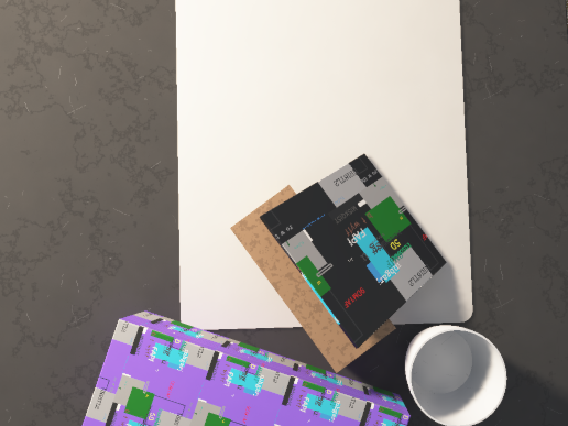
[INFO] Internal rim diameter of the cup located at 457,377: 7 centimeters
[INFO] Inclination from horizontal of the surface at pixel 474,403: 83°
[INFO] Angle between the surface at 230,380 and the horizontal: 0°
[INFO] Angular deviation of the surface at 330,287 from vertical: 59°
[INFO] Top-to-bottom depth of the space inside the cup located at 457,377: 5 centimeters
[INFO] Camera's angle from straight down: 8°
